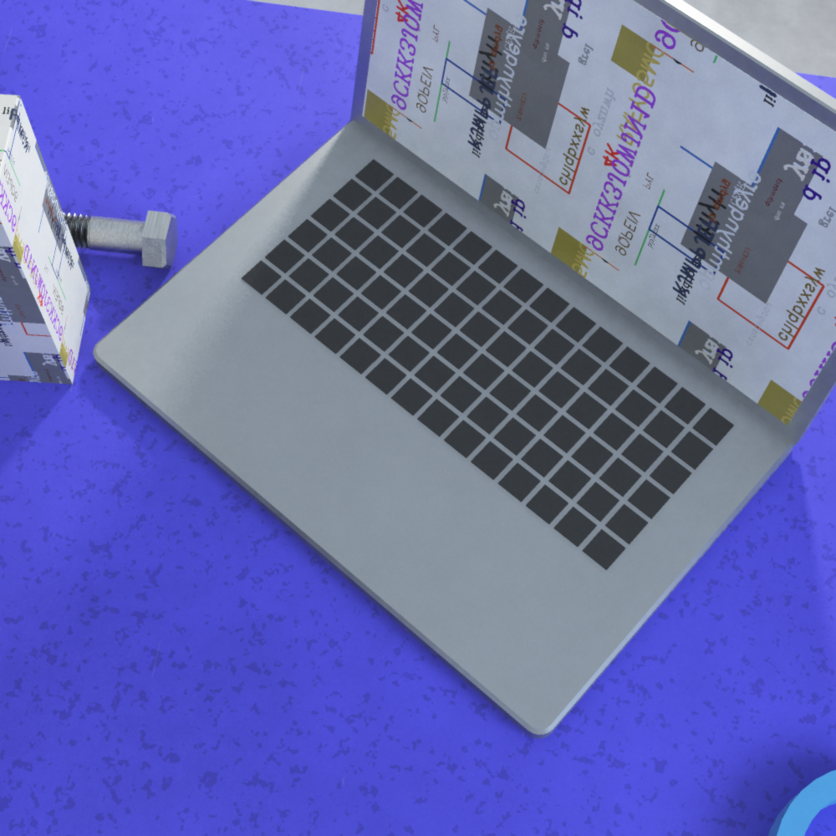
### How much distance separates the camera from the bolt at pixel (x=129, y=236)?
0.816 m.

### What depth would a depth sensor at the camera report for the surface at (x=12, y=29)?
0.913 m.

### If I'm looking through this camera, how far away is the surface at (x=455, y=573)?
0.741 m.

